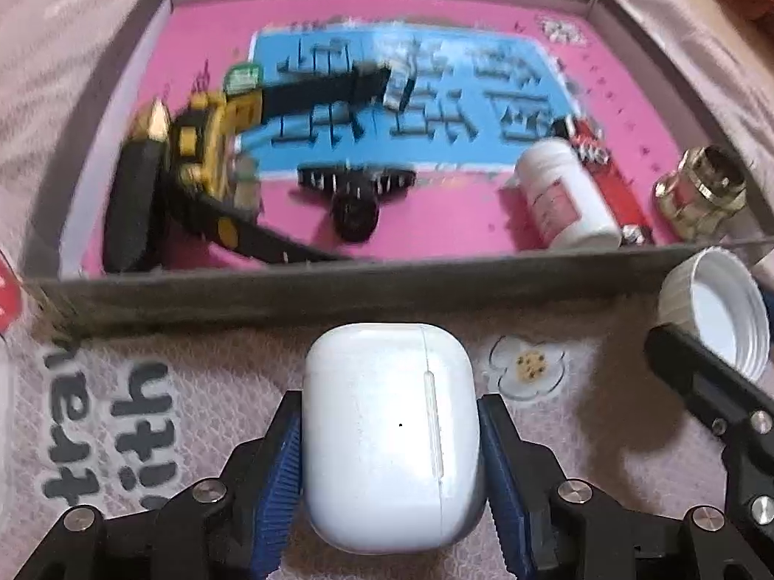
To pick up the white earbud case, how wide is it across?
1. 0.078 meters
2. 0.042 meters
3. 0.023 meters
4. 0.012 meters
2.
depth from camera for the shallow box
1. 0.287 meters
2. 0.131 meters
2.
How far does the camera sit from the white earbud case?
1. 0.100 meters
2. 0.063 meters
1.
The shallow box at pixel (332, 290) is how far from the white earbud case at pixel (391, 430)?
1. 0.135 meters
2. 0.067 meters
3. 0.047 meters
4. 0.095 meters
3.
